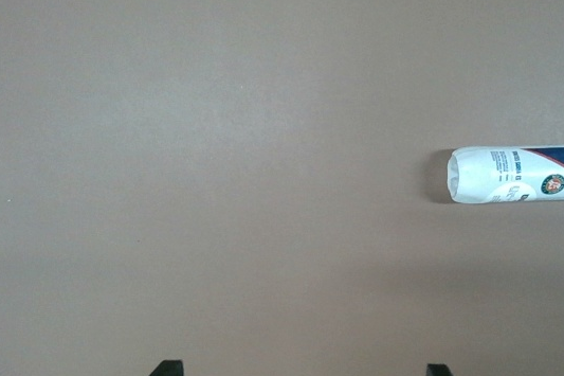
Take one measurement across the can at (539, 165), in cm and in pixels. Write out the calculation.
Actual size ≈ 6.7 cm
Endpoints: (539, 146), (541, 199)
Size in pixels = √((541 − 539)² + (199 − 146)²) = 53 px
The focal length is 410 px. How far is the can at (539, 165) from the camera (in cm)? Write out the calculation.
Distance from the camera = focal length × actual size / size in pixels = 410 × 6.7 / 53 = 51.8 cm
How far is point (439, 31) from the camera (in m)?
0.55
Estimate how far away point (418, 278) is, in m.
0.61
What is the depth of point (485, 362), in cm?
63.1
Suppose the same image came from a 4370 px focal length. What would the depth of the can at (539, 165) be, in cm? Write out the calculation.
Distance from the camera = focal length × actual size / size in pixels = 4370 × 6.7 / 53 = 552.4 cm
